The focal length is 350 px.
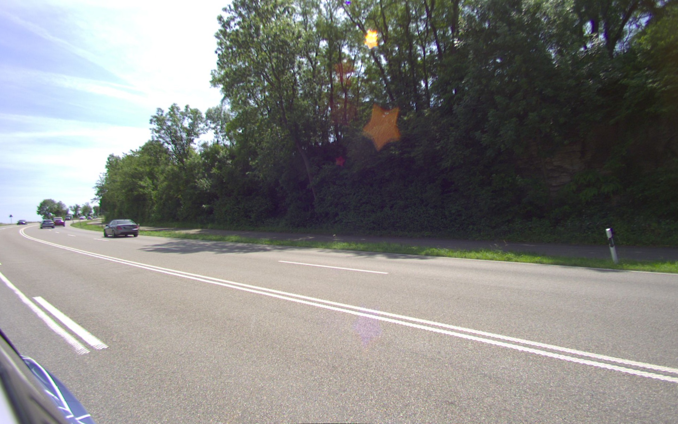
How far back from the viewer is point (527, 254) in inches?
494

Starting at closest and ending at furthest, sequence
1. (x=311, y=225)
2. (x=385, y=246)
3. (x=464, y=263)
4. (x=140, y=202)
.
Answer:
(x=464, y=263), (x=385, y=246), (x=311, y=225), (x=140, y=202)

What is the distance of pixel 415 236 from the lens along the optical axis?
20.8m

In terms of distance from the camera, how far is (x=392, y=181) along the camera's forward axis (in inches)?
921

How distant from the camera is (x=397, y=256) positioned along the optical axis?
40.6ft

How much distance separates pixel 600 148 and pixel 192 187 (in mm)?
39448

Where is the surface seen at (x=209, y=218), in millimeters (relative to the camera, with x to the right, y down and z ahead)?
(-14349, 864, 40695)

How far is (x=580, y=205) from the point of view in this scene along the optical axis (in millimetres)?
16895

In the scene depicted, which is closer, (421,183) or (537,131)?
(537,131)

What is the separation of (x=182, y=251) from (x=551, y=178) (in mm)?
19104

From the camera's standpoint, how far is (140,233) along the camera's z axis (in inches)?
1071

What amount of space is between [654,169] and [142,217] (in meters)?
63.3

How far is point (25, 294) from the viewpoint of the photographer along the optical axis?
7.17m

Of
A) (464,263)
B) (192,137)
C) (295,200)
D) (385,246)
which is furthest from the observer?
(192,137)

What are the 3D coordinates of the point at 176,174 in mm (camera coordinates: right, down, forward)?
(-20515, -4627, 46062)

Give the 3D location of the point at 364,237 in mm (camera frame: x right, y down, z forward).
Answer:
(2022, 1672, 23029)

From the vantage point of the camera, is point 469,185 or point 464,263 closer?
point 464,263

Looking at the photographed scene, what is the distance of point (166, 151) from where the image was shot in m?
44.6

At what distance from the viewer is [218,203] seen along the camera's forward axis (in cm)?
4105

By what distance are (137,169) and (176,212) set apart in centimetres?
1877

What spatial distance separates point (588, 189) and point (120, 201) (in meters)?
81.3

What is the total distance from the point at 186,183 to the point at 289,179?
20819 mm

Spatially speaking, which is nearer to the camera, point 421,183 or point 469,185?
point 469,185
